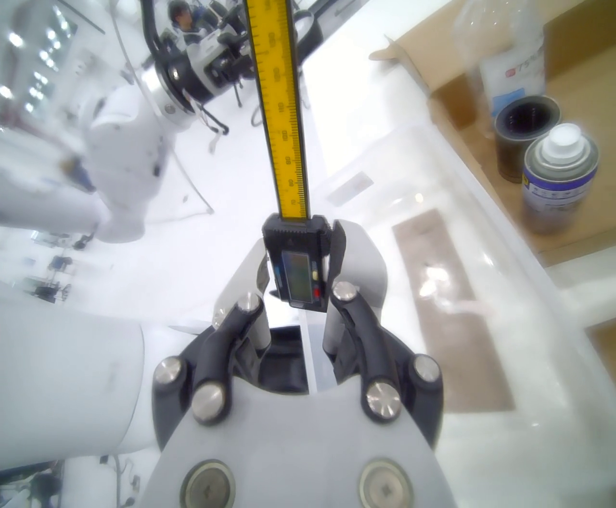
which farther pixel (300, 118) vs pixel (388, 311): pixel (388, 311)
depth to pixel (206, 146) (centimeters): 286
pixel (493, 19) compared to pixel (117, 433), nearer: pixel (493, 19)
